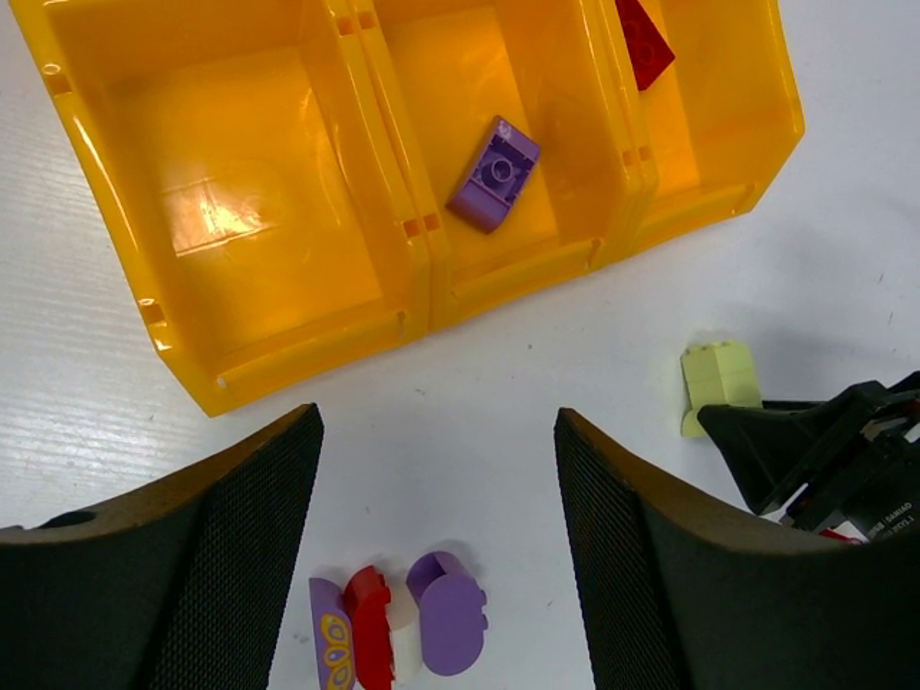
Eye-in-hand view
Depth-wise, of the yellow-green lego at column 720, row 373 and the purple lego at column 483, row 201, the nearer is the purple lego.
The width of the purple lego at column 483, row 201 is 0.031 m.
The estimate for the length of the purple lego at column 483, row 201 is 0.058 m.
